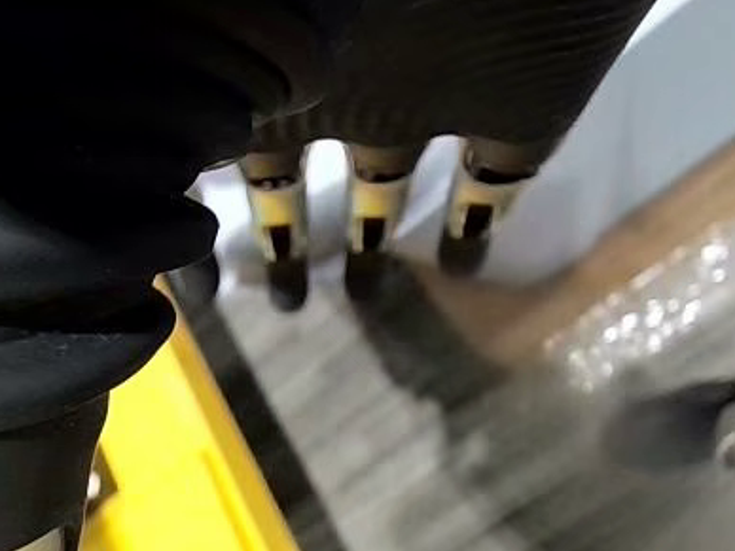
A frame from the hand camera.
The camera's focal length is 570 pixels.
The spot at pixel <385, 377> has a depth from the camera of 621 mm.
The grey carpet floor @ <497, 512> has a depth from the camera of 559 mm.
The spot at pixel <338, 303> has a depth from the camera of 654 mm.
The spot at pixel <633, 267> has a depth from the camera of 577 mm.
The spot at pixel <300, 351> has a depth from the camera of 659 mm.
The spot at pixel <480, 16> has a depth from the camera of 82 mm.
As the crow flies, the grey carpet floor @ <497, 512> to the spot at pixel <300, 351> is 272 mm.
